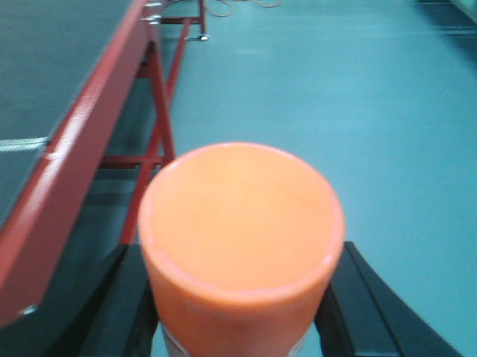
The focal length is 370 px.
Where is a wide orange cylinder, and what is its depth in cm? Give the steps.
Pixel: (242, 222)
Edge pixels: (142, 249), (340, 249)
Size in the image = 340 - 142 = 198 px
Actual size ~ 4.8 cm
Distance = focal length * actual size / size in the image = 370 * 4.8 / 198 = 9.0 cm
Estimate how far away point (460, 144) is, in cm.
169.5
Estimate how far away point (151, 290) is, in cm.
10.2
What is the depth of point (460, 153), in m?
1.66
